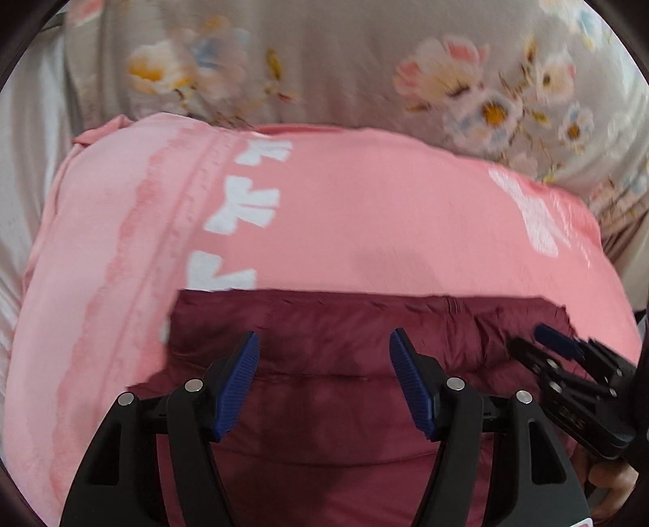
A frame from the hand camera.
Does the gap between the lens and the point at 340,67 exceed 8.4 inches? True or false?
True
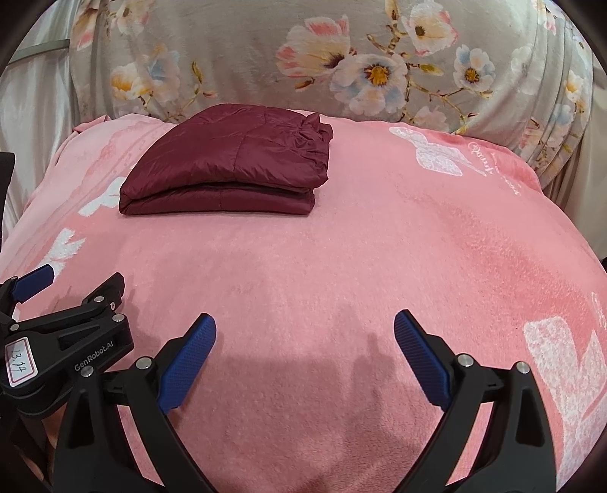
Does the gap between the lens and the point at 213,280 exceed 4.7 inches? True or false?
True
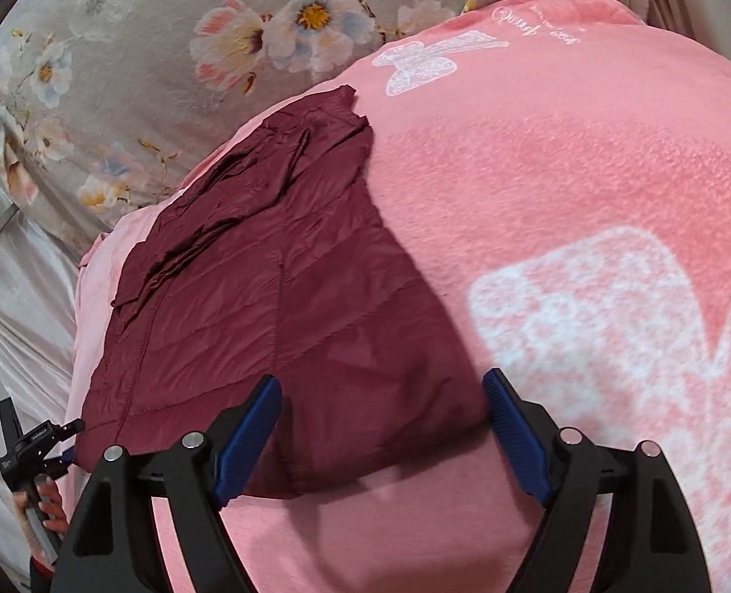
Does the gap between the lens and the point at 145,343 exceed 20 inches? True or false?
False
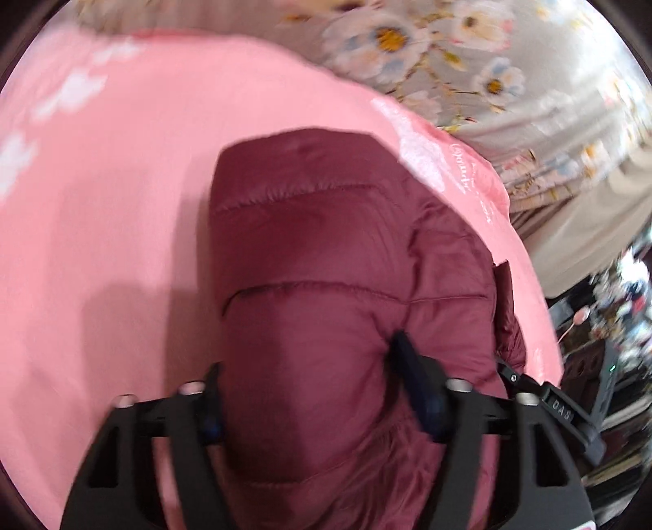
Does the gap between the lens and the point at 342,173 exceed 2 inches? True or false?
True
